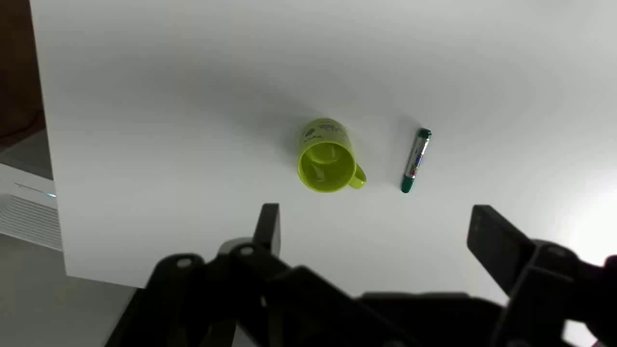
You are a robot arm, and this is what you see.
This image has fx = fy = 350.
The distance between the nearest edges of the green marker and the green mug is 82 mm.
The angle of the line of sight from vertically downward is 29°.
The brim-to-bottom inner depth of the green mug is 85 mm.
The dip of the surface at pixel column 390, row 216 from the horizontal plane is 0°.
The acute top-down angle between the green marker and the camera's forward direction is 10°.
